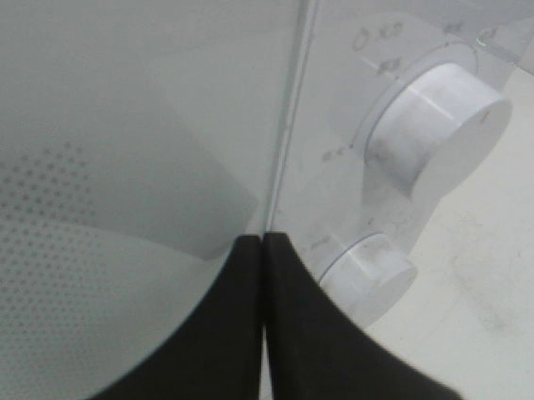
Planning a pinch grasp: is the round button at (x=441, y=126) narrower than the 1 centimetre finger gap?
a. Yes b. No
b.
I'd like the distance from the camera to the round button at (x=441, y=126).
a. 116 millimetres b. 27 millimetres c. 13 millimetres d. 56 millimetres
a.
